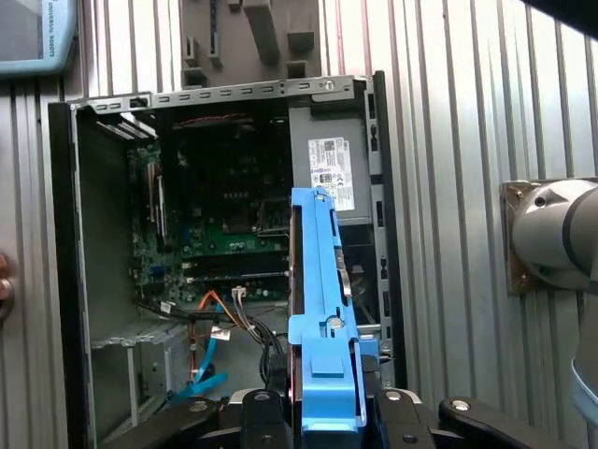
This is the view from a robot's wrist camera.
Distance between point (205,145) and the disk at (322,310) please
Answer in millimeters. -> Roughly 443 mm
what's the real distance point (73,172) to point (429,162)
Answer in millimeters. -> Roughly 463 mm
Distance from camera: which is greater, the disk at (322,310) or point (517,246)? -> Point (517,246)
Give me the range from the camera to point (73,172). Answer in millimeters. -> Roughly 396 mm
